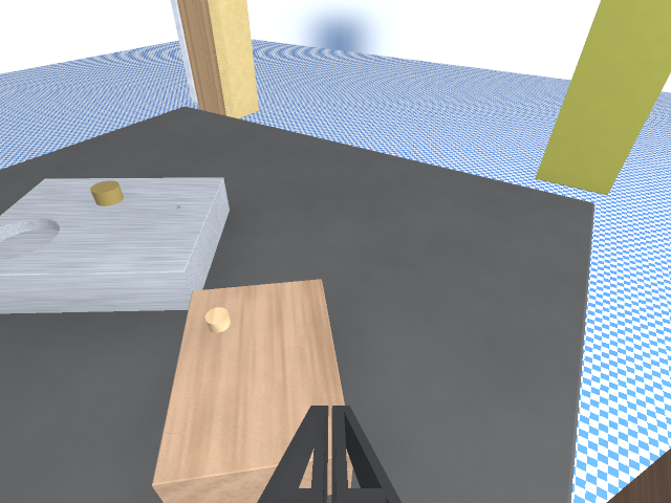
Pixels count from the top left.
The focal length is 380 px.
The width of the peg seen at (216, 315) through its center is 1 centimeter.
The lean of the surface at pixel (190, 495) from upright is 0 degrees.
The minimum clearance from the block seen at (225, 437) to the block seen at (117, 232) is 2 centimeters.
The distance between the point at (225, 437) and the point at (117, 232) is 17 centimeters.
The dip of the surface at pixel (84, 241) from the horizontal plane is 0 degrees.
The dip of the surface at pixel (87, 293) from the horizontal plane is 90 degrees.
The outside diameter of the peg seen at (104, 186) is 2 centimeters.
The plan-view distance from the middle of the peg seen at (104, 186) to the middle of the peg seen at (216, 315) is 17 centimeters.
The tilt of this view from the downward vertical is 52 degrees.
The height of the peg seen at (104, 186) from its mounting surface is 1 centimeter.
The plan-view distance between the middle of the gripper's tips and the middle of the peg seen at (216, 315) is 10 centimeters.
